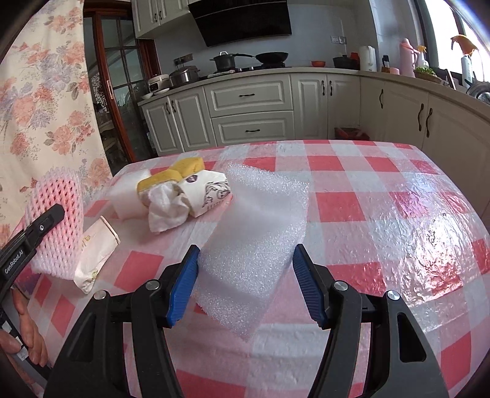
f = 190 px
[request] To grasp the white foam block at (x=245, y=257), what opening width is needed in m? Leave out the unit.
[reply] 0.053
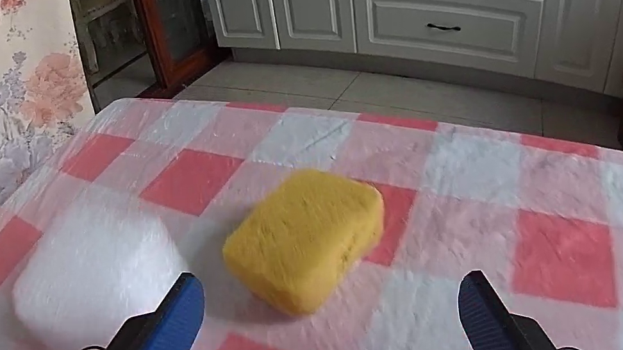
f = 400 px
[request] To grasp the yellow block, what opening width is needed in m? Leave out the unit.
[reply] 0.068
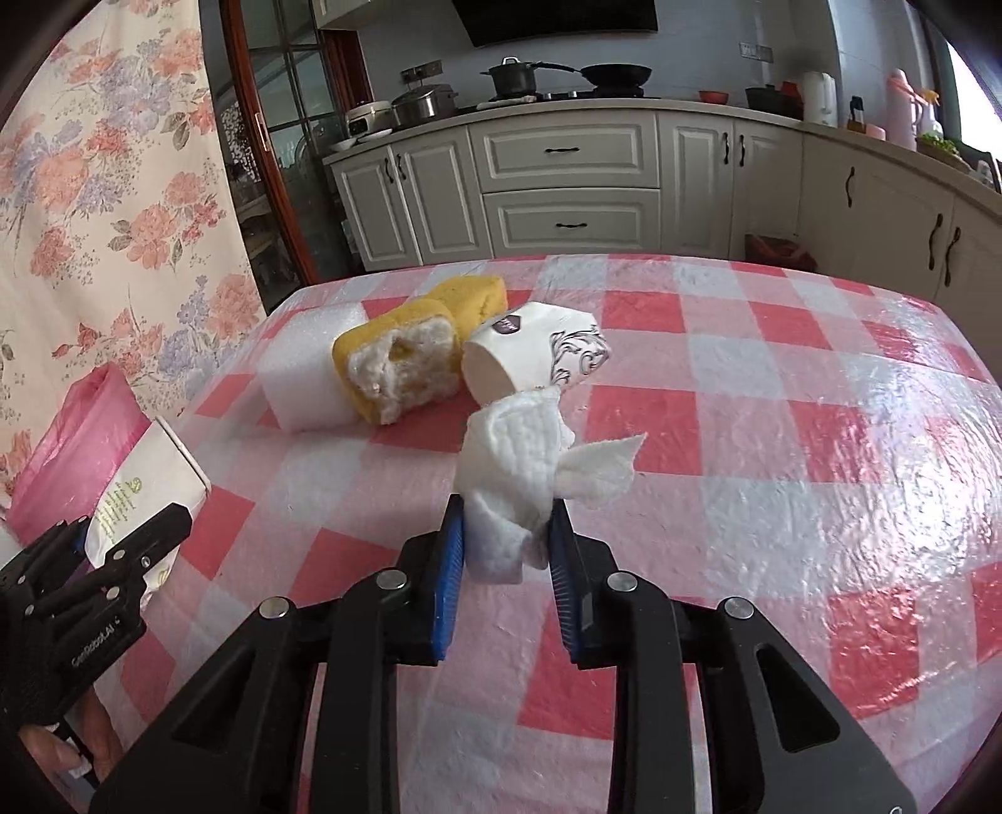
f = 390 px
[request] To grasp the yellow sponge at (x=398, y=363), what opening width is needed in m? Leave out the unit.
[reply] 0.062
